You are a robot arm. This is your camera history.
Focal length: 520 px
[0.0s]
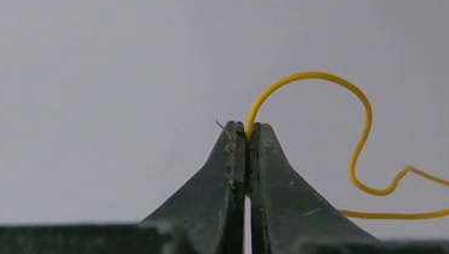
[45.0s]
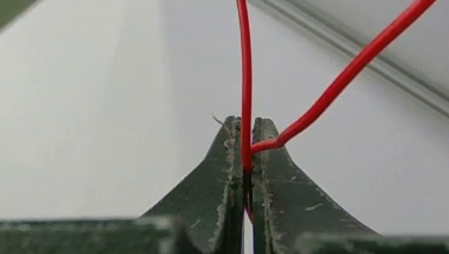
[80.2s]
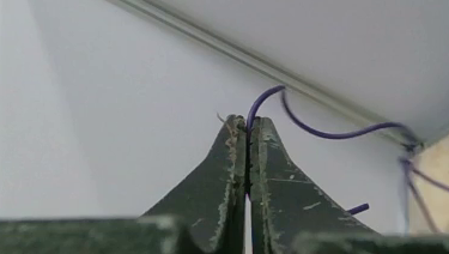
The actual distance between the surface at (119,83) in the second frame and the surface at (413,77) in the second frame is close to 16.6 inches.
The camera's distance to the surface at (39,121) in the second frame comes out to 25.0 inches.
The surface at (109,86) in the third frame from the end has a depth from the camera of 24.3 inches.
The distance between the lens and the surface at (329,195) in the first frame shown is 25.4 inches.
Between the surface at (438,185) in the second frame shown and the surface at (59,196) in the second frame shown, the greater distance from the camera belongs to the surface at (438,185) in the second frame shown.
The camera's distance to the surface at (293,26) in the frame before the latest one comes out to 30.4 inches.
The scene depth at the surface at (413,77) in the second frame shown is 29.5 inches.
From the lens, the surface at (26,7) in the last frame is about 35.7 inches away.
